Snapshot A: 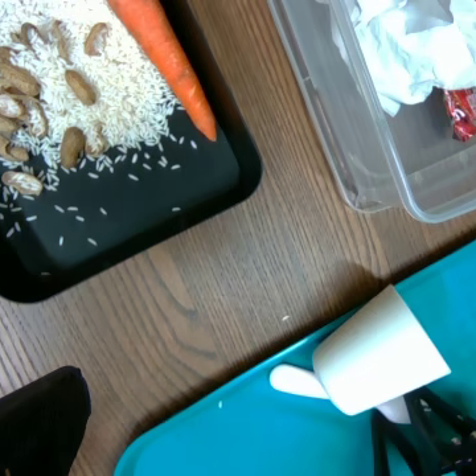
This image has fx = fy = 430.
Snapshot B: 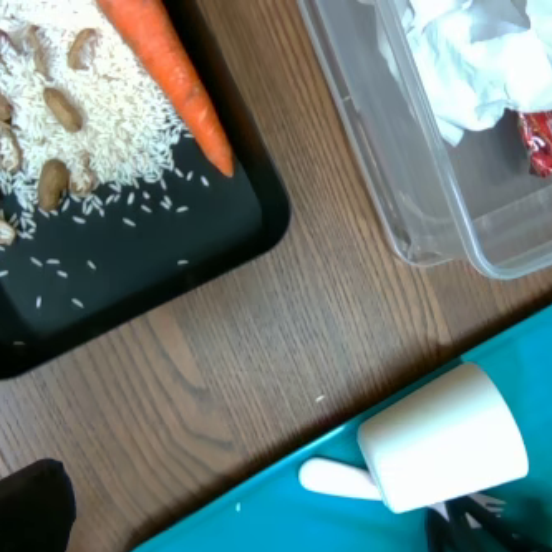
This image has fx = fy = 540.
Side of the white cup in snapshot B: right.
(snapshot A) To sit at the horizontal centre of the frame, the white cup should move left.
